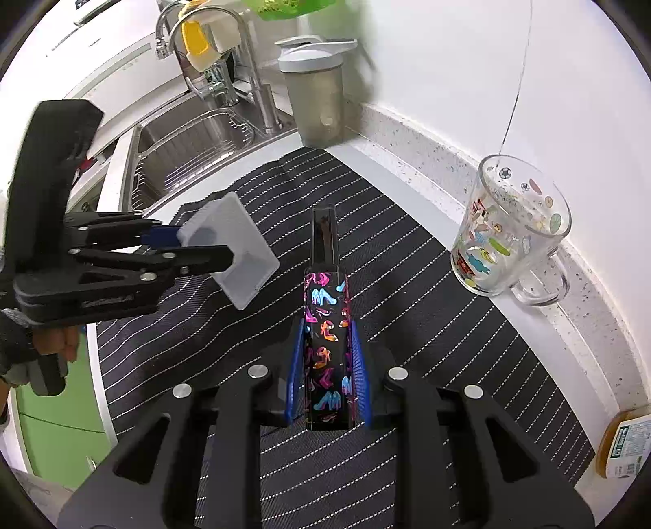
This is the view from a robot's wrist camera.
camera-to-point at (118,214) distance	5.9 in
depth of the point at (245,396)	2.6 in
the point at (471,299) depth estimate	8.2 in
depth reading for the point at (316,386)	4.0 in
